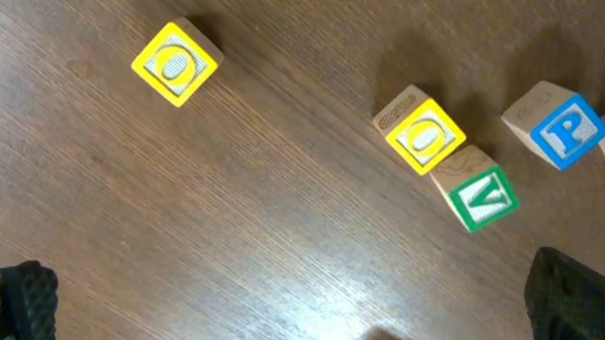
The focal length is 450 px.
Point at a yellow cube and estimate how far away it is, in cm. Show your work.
Position in the image: (413, 124)
Edge pixels: (393, 102), (444, 158)
Size in the image = sqrt((444 - 393)**2 + (158 - 102)**2) = 76 px
Real size ~ 3.9 cm
Distance from the camera = focal length * real size / size in the image = 450 * 3.9 / 76 = 23.1 cm
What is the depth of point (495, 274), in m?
0.286
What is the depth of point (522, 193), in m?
0.268
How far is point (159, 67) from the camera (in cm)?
21.3
